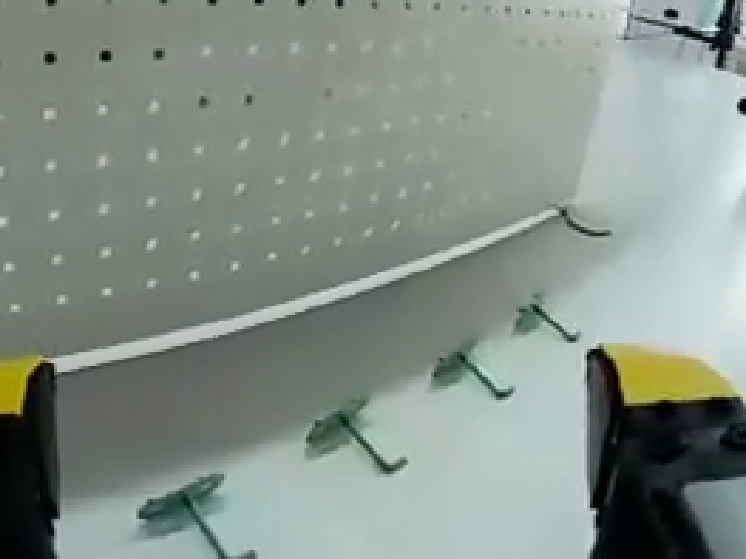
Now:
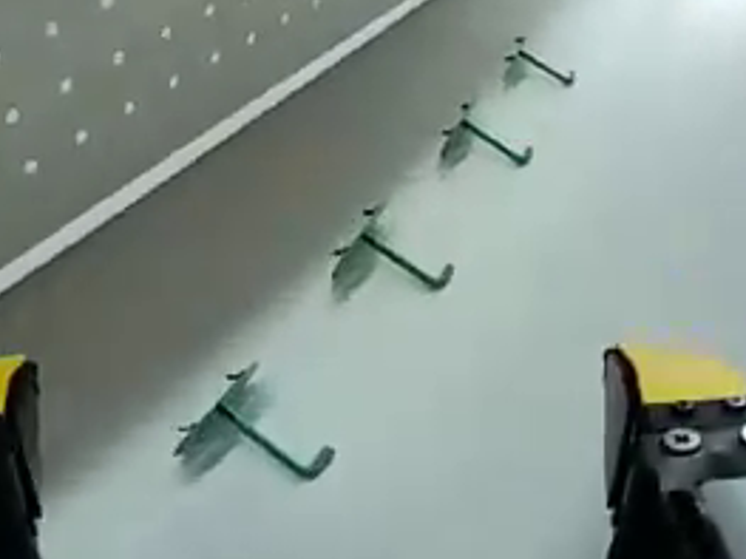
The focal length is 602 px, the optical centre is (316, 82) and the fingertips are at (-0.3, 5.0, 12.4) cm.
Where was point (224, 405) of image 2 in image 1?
[188, 496]
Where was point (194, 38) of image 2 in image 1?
[221, 207]
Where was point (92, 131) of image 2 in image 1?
[115, 253]
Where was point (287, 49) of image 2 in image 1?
[312, 246]
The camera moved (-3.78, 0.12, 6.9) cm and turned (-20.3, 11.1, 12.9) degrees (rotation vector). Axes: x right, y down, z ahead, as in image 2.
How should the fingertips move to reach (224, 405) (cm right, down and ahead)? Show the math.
In image 1: (188, 496)
Lens distortion: too large to triangulate
Depth by eye ≈ 18.4 cm
Right of the camera ≈ -3.1 cm
Down from the camera ≈ 11.1 cm
Offset = (right, down, depth) − fingertips = (-3.1, 11.1, 18.4) − (-0.3, 5.0, 12.4) = (-2.8, 6.1, 6.0) cm
Between the fingers? no
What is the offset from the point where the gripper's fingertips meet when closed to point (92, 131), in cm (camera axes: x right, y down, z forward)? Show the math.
In image 1: (115, 253)
Lens distortion: too large to triangulate
Depth by eye ≈ 24.1 cm
Right of the camera ≈ -9.4 cm
Down from the camera ≈ 2.1 cm
Offset = (right, down, depth) − fingertips = (-9.4, 2.1, 24.1) − (-0.3, 5.0, 12.4) = (-9.1, -2.9, 11.7) cm
Between the fingers? no
